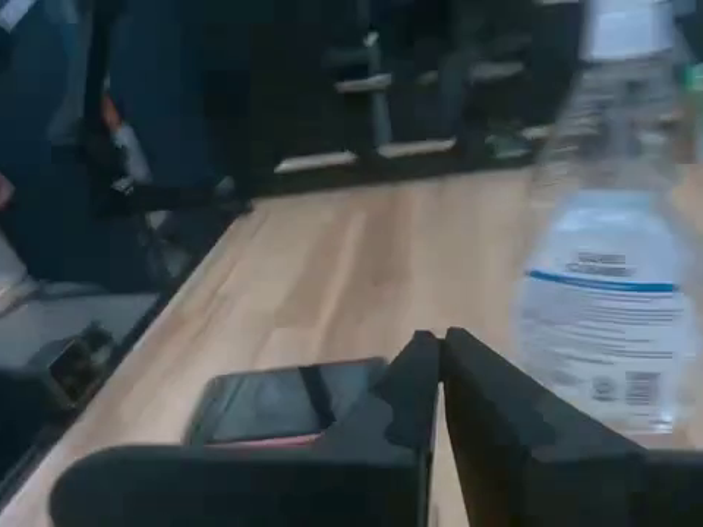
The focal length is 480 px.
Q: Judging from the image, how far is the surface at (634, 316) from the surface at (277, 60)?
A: 0.613 m.
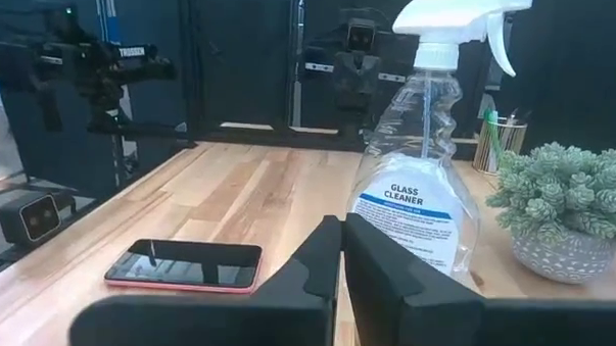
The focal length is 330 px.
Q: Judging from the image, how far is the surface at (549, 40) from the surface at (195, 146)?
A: 0.738 m.
